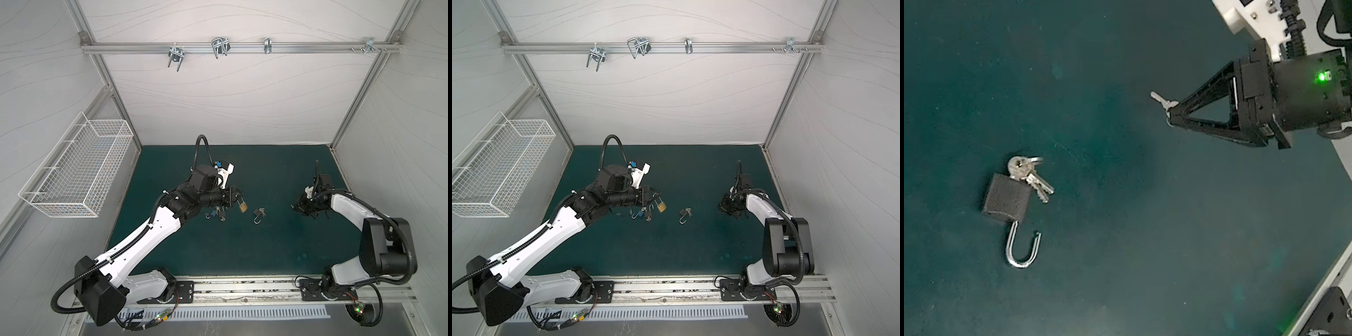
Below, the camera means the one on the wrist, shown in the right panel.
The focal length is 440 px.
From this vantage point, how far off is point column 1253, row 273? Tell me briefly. 48.4 centimeters from the camera.
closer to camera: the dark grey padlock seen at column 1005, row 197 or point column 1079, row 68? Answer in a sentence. The dark grey padlock seen at column 1005, row 197 is nearer.
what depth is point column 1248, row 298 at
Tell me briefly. Approximately 47.1 centimeters.
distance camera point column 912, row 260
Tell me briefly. 31.3 centimeters, roughly.
